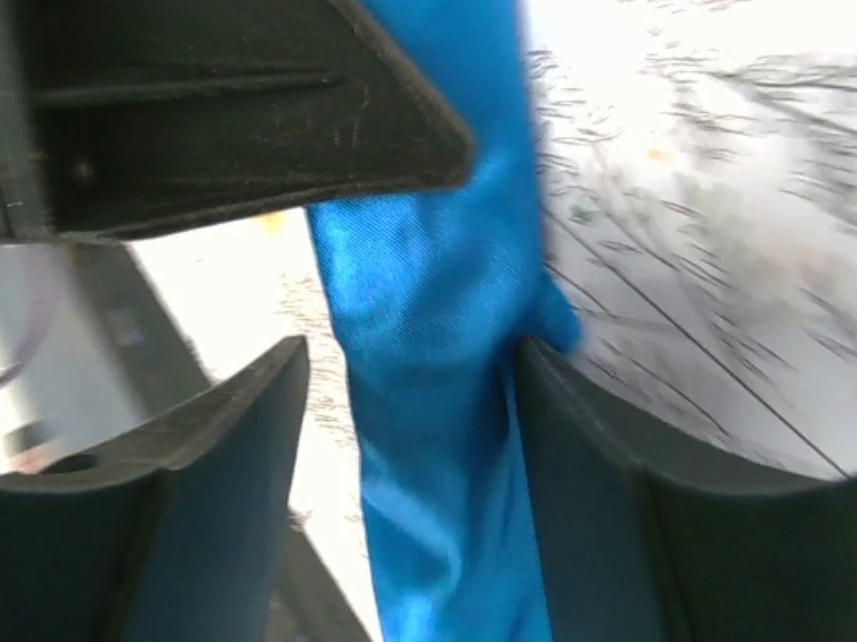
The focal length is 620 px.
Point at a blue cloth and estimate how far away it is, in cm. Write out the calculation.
Pixel: (434, 278)
Endpoints: (323, 280), (541, 242)
Span in the image = sqrt((541 - 323)^2 + (280 - 242)^2) = 221 px
Physical span ≈ 5.0 cm
Depth = focal length * physical span / span in the image = 620 * 5.0 / 221 = 14.0 cm
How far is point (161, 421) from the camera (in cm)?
9.2
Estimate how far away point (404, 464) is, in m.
0.144
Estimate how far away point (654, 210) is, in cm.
12.6
